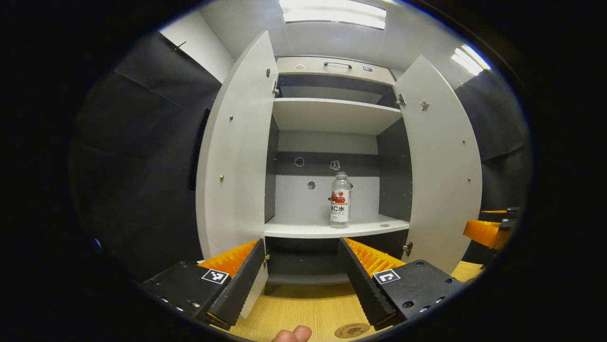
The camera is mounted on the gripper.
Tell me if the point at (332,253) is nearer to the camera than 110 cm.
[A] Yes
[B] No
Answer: A
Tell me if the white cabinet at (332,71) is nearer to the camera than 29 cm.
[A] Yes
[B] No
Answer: B
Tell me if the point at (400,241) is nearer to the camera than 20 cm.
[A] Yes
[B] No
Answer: B
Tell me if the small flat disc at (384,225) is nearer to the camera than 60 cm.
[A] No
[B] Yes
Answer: B
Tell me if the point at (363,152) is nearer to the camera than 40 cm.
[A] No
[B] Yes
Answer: A
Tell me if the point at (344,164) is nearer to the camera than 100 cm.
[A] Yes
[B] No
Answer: A
